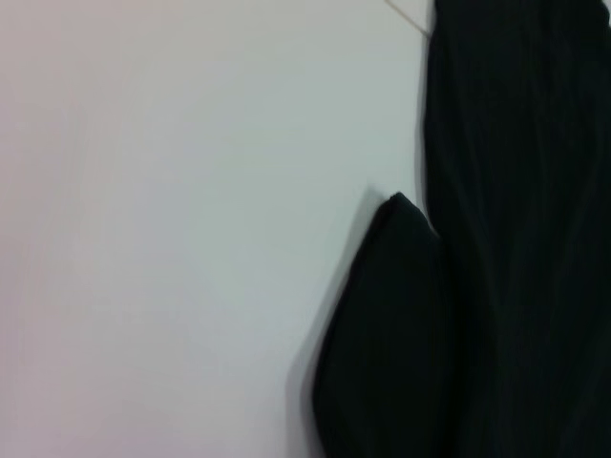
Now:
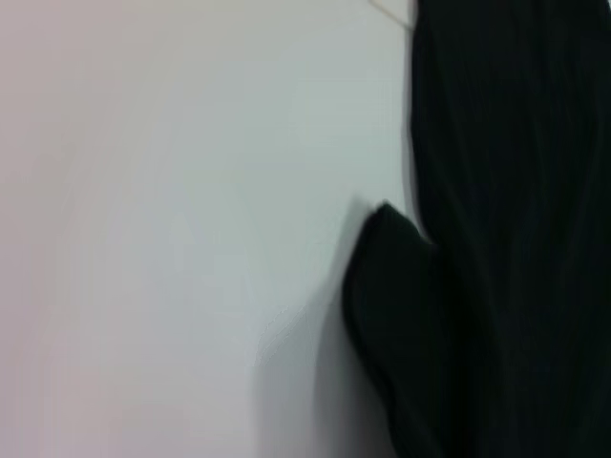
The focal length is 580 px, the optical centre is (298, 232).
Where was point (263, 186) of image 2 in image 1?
[283, 167]
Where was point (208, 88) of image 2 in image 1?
[237, 68]
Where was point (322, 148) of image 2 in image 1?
[340, 137]
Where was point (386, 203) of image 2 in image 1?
[399, 192]
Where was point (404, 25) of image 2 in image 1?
[422, 31]
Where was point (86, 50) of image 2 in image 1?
[126, 19]
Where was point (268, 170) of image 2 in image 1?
[289, 152]
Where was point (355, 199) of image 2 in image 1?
[369, 189]
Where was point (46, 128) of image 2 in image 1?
[85, 88]
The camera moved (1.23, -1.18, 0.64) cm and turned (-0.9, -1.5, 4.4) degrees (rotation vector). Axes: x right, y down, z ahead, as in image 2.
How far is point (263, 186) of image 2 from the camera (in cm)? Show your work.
Same point in image 1: (283, 167)
Lens distortion: small
Without the rotation = (283, 167) rotated by (0.9, 1.5, -4.4) degrees = (293, 159)
Shift in x = 293 − 263 = 30 px
Pixels from centre = 293 − 298 = -5 px
Depth = (focal length × move right − pixels from centre × move ahead) / shift = (580 × 1.23 − (-5) × 0.64) / 30 = (713.4 − (-3.2)) / 30 = 716.6 / 30 = 23.9 cm
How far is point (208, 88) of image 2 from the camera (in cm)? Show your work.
Same point in image 1: (237, 68)
Lens distortion: small
Without the rotation = (237, 68) rotated by (0.9, 1.5, -4.4) degrees = (239, 63)
Shift in x = 239 − 208 = 31 px
Pixels from centre = 239 − 298 = -59 px
Depth = (focal length × move right − pixels from centre × move ahead) / shift = (580 × 1.23 − (-59) × 0.64) / 31 = (713.4 − (-37.76)) / 31 = 751.16 / 31 = 24.2 cm
